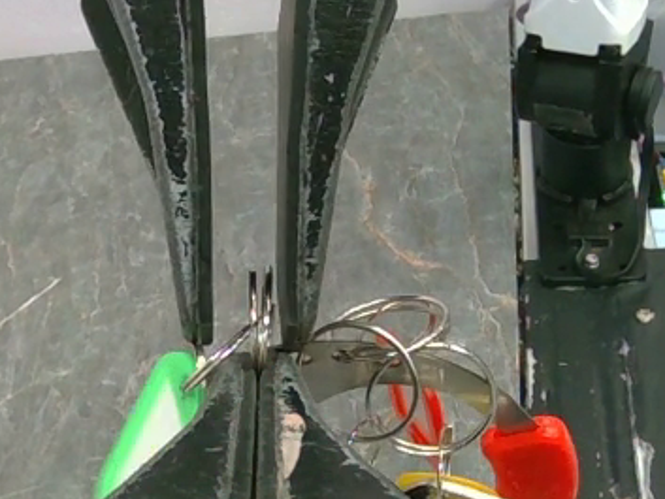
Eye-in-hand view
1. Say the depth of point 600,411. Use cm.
50.9cm
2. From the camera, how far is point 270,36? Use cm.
86.9cm
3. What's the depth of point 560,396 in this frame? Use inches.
20.5in
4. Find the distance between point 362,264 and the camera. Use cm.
62.5cm
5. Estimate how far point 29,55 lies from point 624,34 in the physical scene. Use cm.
74.7cm
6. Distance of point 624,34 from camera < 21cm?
no
